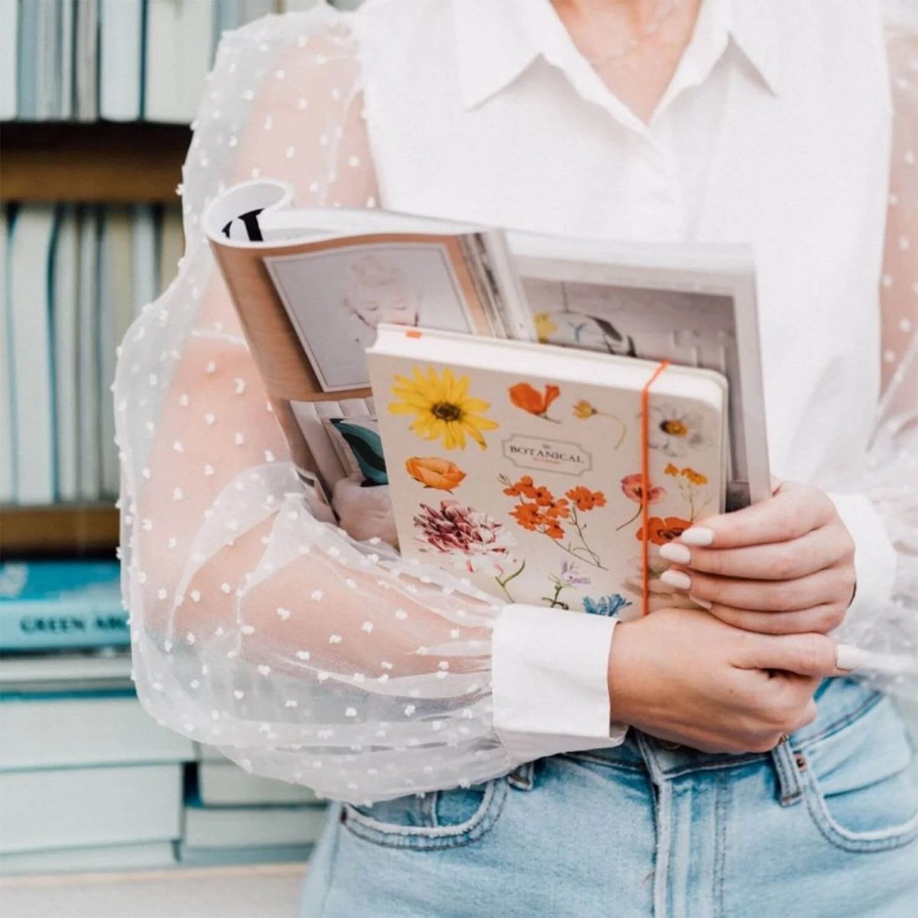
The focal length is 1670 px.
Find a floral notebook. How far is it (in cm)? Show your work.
Location: (543, 463)
Endpoints: (381, 422), (722, 505)
Size in pixels = √((722 − 381)² + (505 − 422)²) = 351 px
True size ≈ 15.4 cm
Depth = focal length × true size / size in pixels = 1670 × 15.4 / 351 = 73.3 cm
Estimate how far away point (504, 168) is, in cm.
87.6
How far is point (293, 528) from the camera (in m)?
0.827
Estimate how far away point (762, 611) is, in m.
0.774
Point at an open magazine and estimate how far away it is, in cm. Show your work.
Location: (479, 294)
Endpoints: (231, 290), (754, 336)
Size in pixels = √((754 − 231)² + (336 − 290)²) = 525 px
True size ≈ 22.0 cm
Depth = focal length × true size / size in pixels = 1670 × 22.0 / 525 = 70.0 cm
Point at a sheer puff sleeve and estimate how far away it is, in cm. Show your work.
Location: (246, 517)
Endpoints: (224, 37), (372, 798)
Size in pixels = √((372 − 224)² + (798 − 37)²) = 775 px
True size ≈ 38.8 cm
Depth = focal length × true size / size in pixels = 1670 × 38.8 / 775 = 83.6 cm
